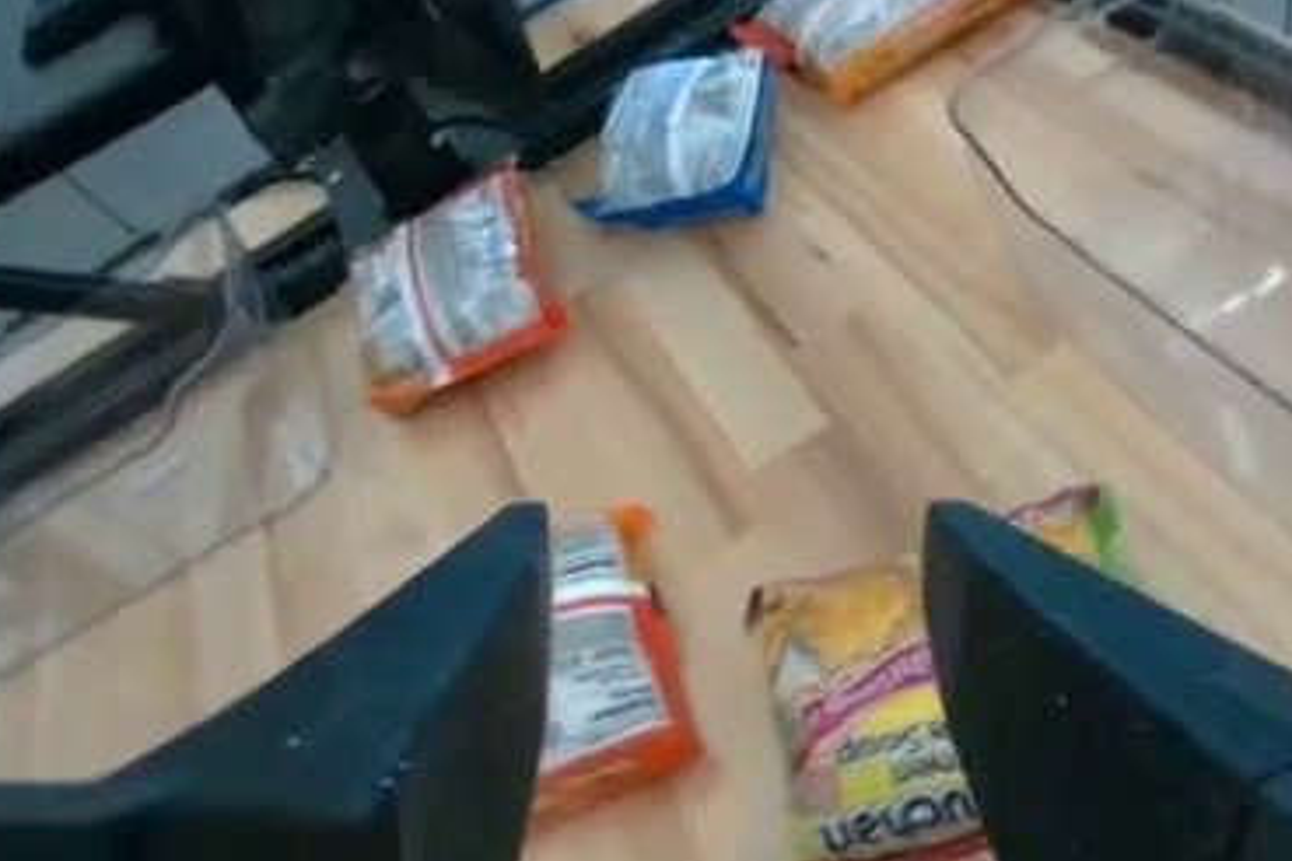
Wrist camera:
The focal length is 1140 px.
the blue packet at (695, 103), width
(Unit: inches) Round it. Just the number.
4

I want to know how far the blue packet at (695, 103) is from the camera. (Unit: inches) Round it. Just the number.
25

